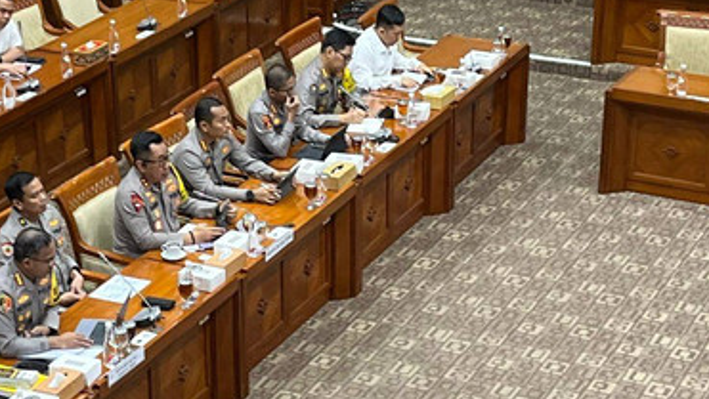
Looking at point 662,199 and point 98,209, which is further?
point 662,199

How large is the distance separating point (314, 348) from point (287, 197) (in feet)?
2.69

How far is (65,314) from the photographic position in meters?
8.17

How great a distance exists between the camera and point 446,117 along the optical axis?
10.7 metres

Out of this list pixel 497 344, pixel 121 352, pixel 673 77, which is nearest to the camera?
pixel 121 352

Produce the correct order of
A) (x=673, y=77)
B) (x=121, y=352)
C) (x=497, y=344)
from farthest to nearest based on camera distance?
(x=673, y=77) → (x=497, y=344) → (x=121, y=352)

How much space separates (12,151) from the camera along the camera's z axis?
10482 millimetres

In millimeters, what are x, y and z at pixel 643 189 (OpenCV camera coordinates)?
(1806, -59, 11209)

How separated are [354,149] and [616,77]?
142 inches

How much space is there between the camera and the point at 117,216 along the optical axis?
8.91 m

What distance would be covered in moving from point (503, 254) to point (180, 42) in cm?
304

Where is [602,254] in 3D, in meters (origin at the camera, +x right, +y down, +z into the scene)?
(1.45, 0.32, 10.41)

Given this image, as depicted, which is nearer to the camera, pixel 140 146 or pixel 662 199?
pixel 140 146

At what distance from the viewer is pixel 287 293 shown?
30.5 feet

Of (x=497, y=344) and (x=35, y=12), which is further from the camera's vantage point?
(x=35, y=12)

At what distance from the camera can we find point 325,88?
10695mm

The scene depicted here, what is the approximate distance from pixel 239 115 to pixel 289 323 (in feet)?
5.56

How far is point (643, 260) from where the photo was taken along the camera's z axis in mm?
10352

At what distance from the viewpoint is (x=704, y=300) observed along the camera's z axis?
32.4ft

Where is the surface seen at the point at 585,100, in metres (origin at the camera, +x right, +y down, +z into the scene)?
(1.66, -0.71, 12.82)

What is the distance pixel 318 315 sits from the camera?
31.7ft

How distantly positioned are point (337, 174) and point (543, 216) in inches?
75.6

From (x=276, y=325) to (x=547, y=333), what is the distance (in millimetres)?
1457
